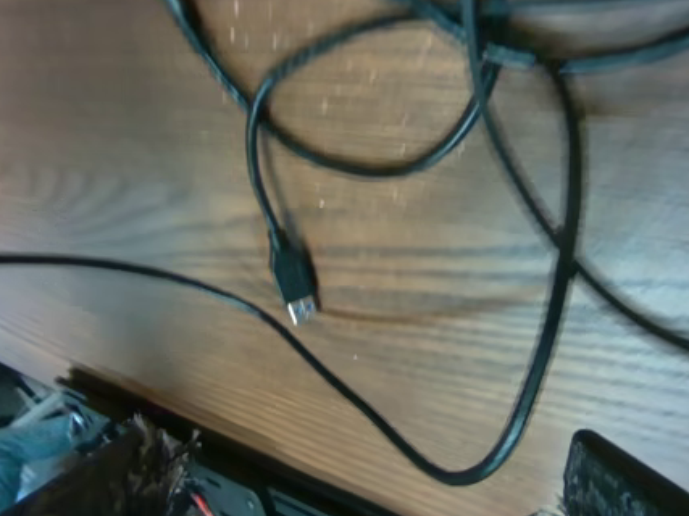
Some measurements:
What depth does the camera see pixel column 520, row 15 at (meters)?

0.144 m.

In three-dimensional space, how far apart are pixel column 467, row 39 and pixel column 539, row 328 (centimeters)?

10.5 cm or so.

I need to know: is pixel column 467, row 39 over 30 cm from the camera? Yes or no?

no

